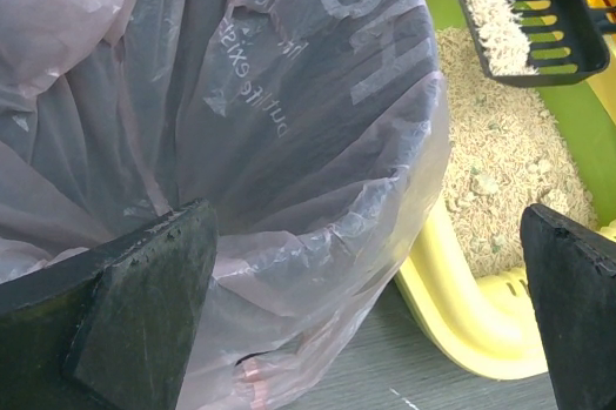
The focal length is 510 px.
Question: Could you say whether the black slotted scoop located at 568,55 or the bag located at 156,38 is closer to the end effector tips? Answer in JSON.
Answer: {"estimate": "bag"}

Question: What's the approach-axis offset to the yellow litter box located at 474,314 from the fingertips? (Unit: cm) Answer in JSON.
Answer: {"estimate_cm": 5.4}

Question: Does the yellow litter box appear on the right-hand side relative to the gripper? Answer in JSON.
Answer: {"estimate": true}

